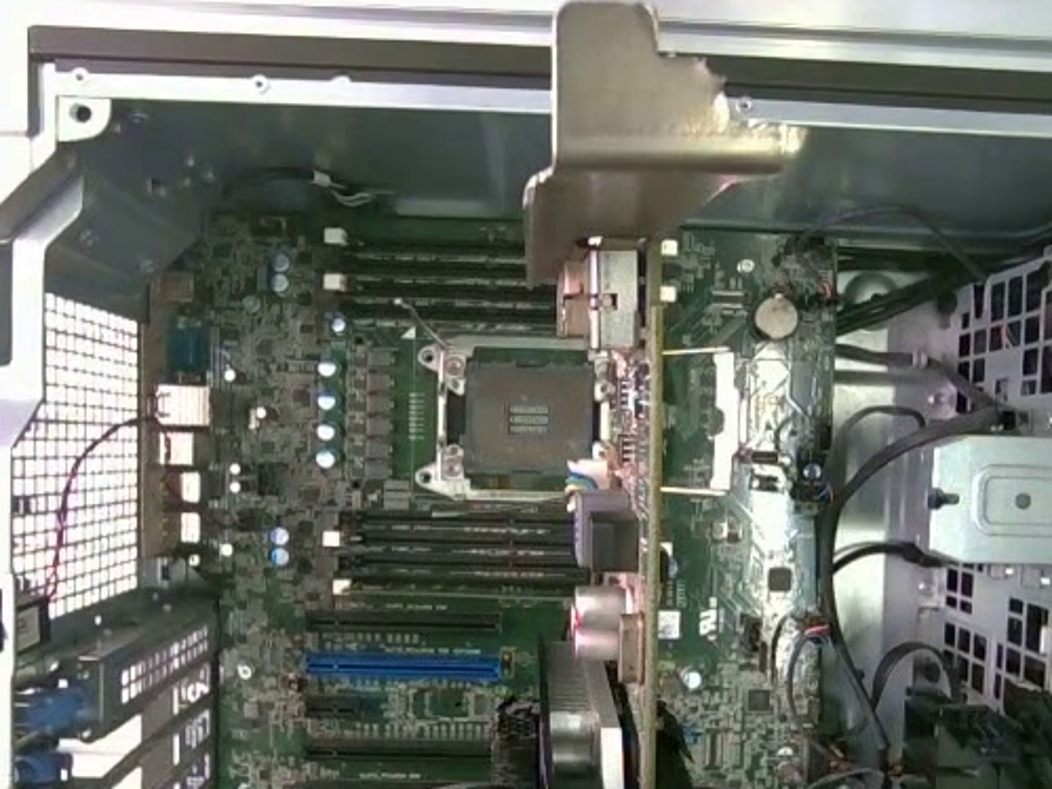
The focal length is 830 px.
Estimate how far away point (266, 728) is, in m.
0.390
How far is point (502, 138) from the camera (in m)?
0.268
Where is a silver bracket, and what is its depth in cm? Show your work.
Pixel: (1010, 498)
Endpoints: (1041, 437), (1041, 564)
Size in the image = 564 - 437 = 127 px
True size ≈ 4.8 cm
Distance from the camera = focal length * true size / size in the image = 830 * 4.8 / 127 = 31.4 cm
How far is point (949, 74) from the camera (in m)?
0.234
